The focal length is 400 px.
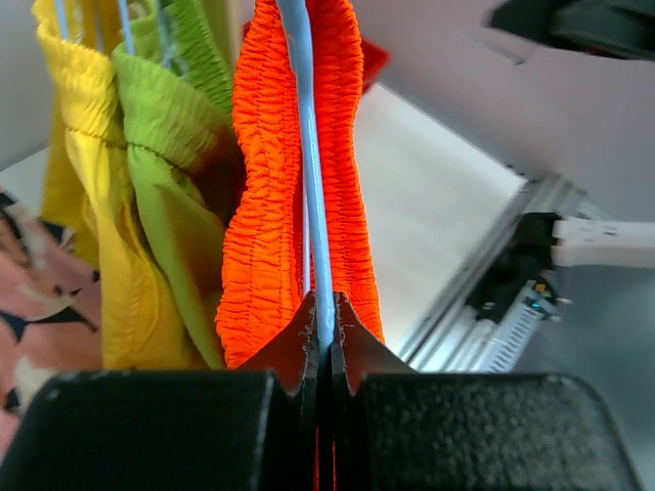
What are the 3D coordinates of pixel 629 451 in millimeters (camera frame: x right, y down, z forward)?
(451, 311, 587)

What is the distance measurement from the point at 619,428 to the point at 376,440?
77.2 centimetres

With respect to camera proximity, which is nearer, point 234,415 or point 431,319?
point 234,415

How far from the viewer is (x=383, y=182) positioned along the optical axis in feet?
2.578

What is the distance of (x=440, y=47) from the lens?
0.860 metres

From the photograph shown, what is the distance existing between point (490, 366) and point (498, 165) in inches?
17.55

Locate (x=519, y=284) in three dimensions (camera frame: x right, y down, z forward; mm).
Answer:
(330, 70, 688)

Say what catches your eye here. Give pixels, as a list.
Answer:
- blue wire hanger [309,152]

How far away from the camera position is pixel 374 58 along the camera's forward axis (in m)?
0.884

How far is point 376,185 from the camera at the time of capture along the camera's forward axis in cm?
77.9

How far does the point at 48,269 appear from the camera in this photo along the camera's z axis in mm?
544

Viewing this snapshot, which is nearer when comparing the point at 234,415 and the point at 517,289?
the point at 234,415

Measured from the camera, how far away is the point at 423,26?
2.809 ft

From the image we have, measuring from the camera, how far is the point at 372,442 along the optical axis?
0.109 feet

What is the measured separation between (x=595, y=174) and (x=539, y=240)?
0.348 m

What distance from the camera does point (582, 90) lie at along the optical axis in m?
0.732

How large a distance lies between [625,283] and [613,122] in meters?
0.302

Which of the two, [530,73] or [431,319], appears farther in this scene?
[530,73]
